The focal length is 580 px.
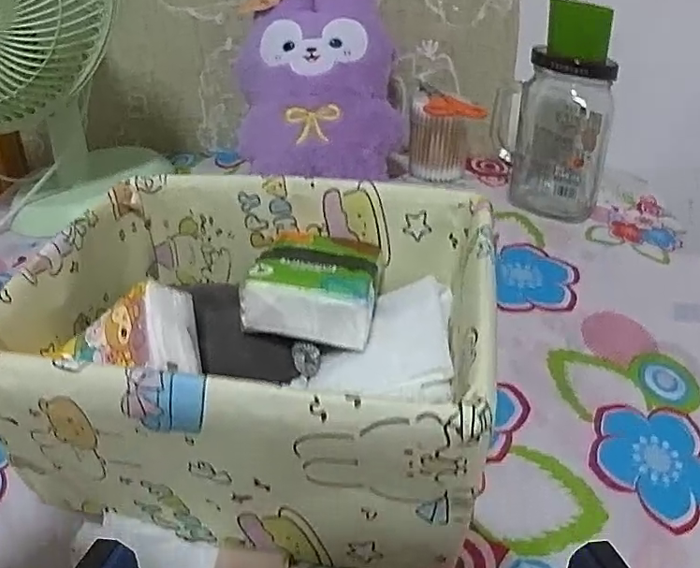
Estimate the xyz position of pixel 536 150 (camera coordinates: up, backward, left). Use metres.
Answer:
(0.115, -0.451, -0.152)

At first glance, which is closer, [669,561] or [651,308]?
[669,561]

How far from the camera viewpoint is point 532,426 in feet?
0.907

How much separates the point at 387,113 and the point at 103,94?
33.3cm

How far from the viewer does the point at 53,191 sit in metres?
0.500

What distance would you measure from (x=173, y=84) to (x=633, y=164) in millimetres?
502

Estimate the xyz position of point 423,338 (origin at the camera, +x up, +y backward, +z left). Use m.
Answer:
(-0.022, -0.230, -0.029)

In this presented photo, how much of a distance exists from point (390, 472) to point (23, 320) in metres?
0.166

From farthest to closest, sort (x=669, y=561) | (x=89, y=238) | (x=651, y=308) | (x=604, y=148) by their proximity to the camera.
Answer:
(x=604, y=148), (x=651, y=308), (x=89, y=238), (x=669, y=561)

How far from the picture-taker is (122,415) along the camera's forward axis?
16.7cm

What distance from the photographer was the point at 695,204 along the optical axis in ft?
1.922

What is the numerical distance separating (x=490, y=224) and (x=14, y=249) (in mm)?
414

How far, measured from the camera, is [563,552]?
0.213 m

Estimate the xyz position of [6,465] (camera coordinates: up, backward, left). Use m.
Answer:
(-0.088, -0.255, 0.184)

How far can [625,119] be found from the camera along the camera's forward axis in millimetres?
551

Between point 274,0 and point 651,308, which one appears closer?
point 651,308

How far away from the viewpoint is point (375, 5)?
0.493m

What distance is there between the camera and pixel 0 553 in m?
0.210

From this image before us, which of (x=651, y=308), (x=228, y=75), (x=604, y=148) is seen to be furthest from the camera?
(x=228, y=75)

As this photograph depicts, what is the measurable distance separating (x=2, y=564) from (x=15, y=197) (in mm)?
471

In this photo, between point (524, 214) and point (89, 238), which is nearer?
point (89, 238)

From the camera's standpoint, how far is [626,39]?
506 millimetres

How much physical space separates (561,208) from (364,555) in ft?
1.176
